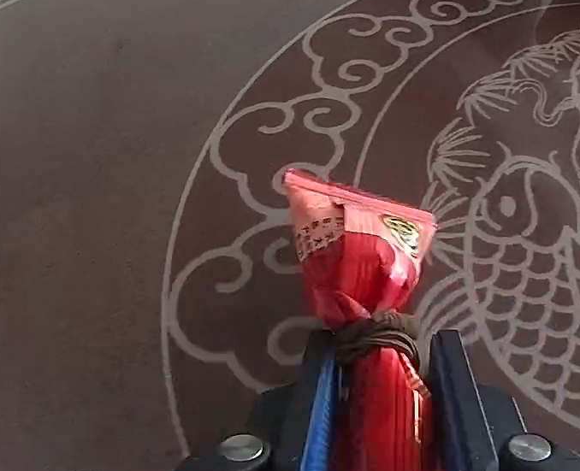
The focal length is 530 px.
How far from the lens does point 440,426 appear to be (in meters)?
0.09

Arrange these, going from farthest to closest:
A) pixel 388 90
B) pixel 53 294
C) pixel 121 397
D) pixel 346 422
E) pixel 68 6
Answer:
1. pixel 68 6
2. pixel 388 90
3. pixel 53 294
4. pixel 121 397
5. pixel 346 422

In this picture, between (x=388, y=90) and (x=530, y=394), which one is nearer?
(x=530, y=394)

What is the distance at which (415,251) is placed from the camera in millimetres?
119

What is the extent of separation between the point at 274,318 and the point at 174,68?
0.11 meters

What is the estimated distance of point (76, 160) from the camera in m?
0.17

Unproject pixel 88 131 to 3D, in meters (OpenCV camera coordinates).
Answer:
(-0.075, -0.037, 0.182)

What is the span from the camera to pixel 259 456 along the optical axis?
77 millimetres

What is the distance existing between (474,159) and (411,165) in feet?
0.06

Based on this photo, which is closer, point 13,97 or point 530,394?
point 530,394

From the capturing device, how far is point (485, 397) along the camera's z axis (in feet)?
0.29

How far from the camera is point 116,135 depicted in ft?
0.58

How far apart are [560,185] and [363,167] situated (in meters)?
0.06

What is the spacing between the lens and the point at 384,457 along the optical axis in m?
0.09

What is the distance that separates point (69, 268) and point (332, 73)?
0.359 ft

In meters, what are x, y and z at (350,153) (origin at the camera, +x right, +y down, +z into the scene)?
(0.018, -0.025, 0.158)

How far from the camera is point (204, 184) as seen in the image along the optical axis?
159mm

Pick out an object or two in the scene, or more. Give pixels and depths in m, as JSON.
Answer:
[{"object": "red crinkled foil snack packet", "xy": [362, 280], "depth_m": 0.114}]
